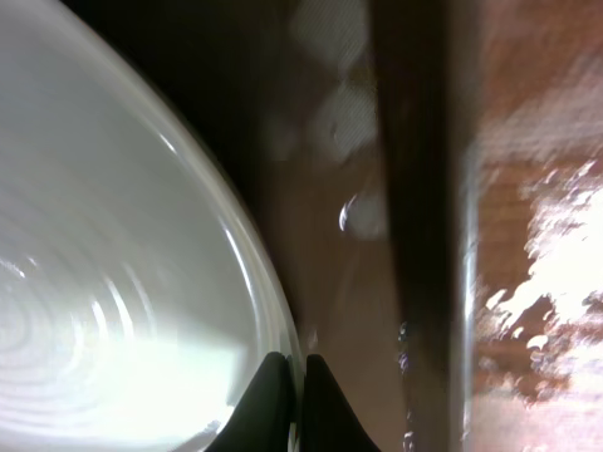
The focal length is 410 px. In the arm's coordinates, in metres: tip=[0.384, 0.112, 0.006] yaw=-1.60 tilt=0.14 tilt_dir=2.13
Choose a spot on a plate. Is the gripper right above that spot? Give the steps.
Plate: at (45, 251)
Where the gripper would land: (300, 326)
Offset right in the picture ≈ -0.067 m
Offset up in the picture ≈ 0.020 m
Picture right, in the arm's axes = (cos(yaw), sin(yaw)) = (cos(-1.60), sin(-1.60)) = (-0.029, -1.000)
Picture up, in the arm's axes = (-sin(yaw), cos(yaw)) = (1.000, -0.029)
Move = offset right × picture right + offset up × picture up = -0.067 × (-0.029, -1.000) + 0.020 × (1.000, -0.029) = (0.022, 0.066) m
Target = tip + move = (0.384, 0.112) + (0.022, 0.066) = (0.406, 0.178) m
Length of the move = √(0.022² + 0.066²) = 0.070 m
Lined up (within 0.02 m)? 0.070 ≥ 0.02, so no
